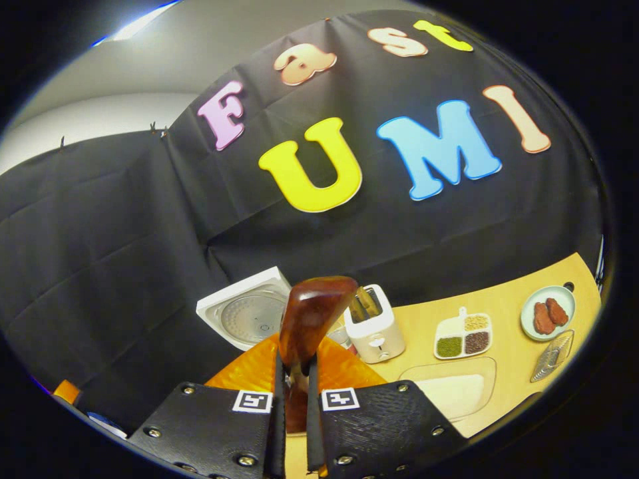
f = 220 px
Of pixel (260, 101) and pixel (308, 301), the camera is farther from pixel (260, 101).
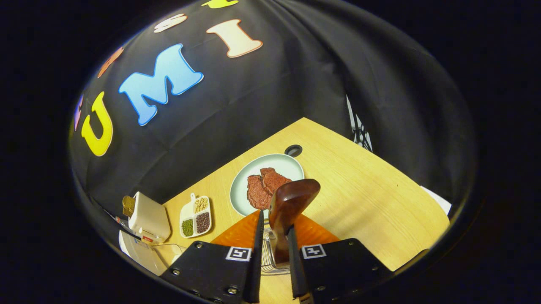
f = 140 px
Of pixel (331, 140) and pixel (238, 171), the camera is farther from pixel (238, 171).
